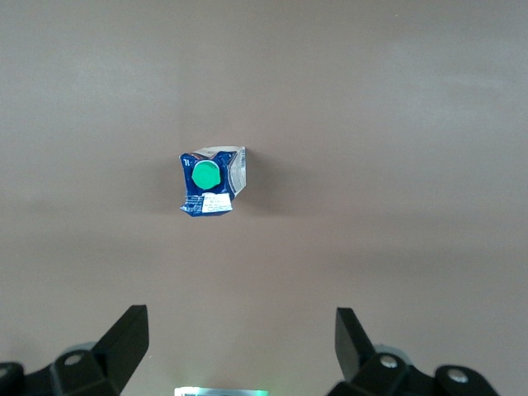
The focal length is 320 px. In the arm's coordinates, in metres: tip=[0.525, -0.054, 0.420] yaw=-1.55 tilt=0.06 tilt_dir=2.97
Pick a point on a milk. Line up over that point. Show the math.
Milk: at (211, 181)
Spot straight below the gripper: (260, 191)
Gap right in the picture ≈ -0.053 m
Gap up in the picture ≈ 0.043 m
Picture right, in the arm's axes = (cos(yaw), sin(yaw)) = (cos(-1.55), sin(-1.55)) = (0.021, -1.000)
Picture up, in the arm's axes = (-sin(yaw), cos(yaw)) = (1.000, 0.021)
Move = gap right × picture right + gap up × picture up = -0.053 × (0.021, -1.000) + 0.043 × (1.000, 0.021) = (0.042, 0.054) m
Goal = tip + move = (0.525, -0.054) + (0.042, 0.054) = (0.567, 0.000) m
Distance to move = √(0.042² + 0.054²) = 0.068 m
Lined up before the move (within 0.02 m)? 0.068 ≥ 0.02, so no
